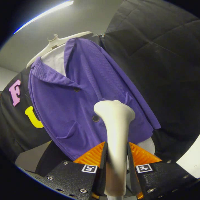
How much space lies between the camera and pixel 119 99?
0.954 feet

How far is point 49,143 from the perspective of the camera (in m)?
0.368

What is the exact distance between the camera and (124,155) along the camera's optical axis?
106 millimetres

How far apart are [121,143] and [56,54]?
17.01 inches

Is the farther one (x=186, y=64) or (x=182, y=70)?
(x=182, y=70)

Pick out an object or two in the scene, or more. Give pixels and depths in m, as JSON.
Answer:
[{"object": "steamer", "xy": [115, 125], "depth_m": 0.135}, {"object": "purple shirt", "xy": [80, 111], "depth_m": 0.300}]

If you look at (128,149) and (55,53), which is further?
(55,53)

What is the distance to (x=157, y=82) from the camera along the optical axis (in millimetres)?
605

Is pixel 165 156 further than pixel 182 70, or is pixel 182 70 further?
pixel 165 156

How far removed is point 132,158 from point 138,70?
0.854 meters

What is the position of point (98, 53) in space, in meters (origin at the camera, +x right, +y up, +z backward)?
(-0.013, 0.199, -0.301)

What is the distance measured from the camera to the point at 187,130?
0.417 metres

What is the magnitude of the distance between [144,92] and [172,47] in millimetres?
575

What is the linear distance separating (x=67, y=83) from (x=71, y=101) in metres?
0.074

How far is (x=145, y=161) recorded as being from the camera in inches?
2.68

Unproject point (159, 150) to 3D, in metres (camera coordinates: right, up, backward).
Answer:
(0.784, -0.812, -0.854)

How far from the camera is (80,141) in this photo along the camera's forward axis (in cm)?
29.9

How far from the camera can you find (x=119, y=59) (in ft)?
3.267
